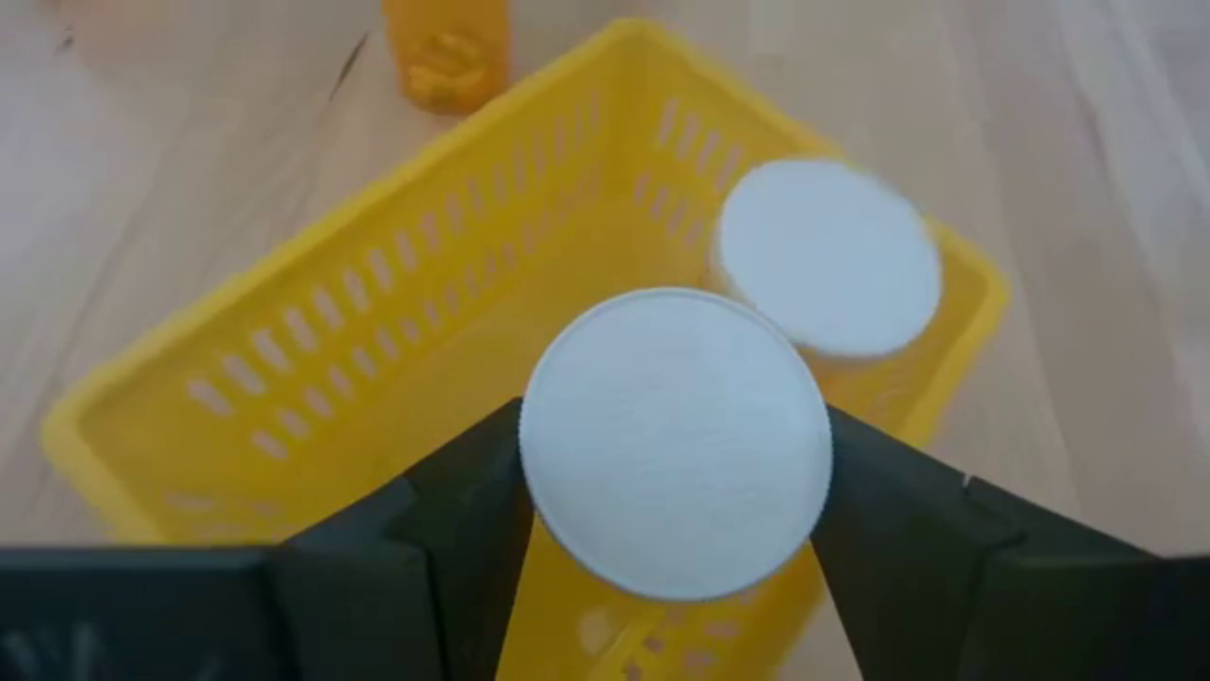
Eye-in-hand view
Question: How far is the white cap located at column 677, row 432 from where the picture was taken (millimetres)?
Answer: 100

Question: How about the white cap located at column 677, row 432, does it exceed 100 millimeters across?
Answer: No.

Question: Is it the basket or the bottle located at column 447, row 34 that's closer to the camera?
Answer: basket

Question: What's the straight distance from the bottle located at column 447, row 34 over to the basket located at column 354, row 349 (millimetres)?
Answer: 104

